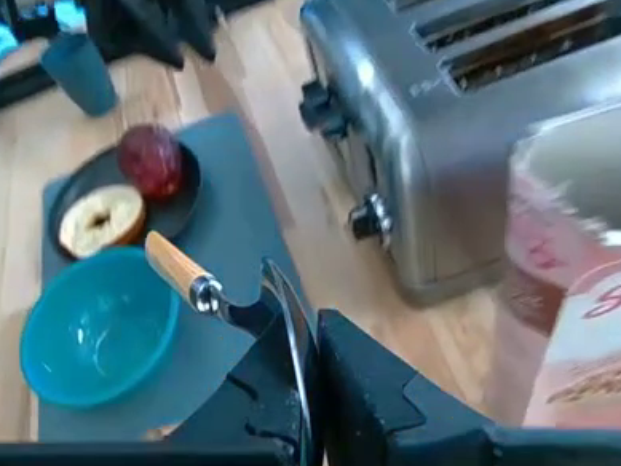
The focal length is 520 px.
Prompt: how far is the spot at x=522, y=93 from the spot at x=15, y=53 in real life
No need to be exact.
Response: That's roughly 87 cm.

Prompt: What's the depth of the spot at x=134, y=339 in this frame? No need to be exact.
Response: I'd estimate 49 cm.

Prompt: Which sits further from the lens, the spot at x=307, y=256 or the spot at x=522, y=93?
Response: The spot at x=307, y=256 lies farther out.

Prompt: Give me the depth of the spot at x=229, y=339. No need to be exact.
Response: I'd say 48 cm.

